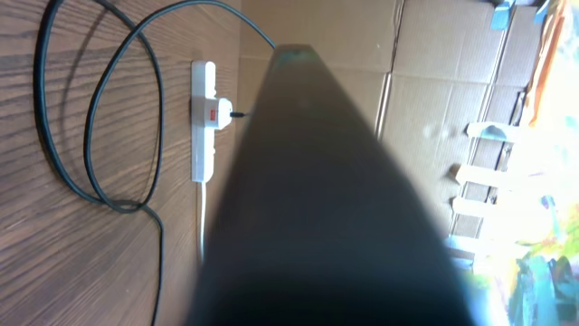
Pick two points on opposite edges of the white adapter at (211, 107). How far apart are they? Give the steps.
Actual span ≈ 19.9 cm
Edge pixels: (211, 62), (211, 175)
Span in pixels = 175 − 62 = 113 px
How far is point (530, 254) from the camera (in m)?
1.029
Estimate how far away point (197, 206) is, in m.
0.567
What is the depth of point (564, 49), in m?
0.835
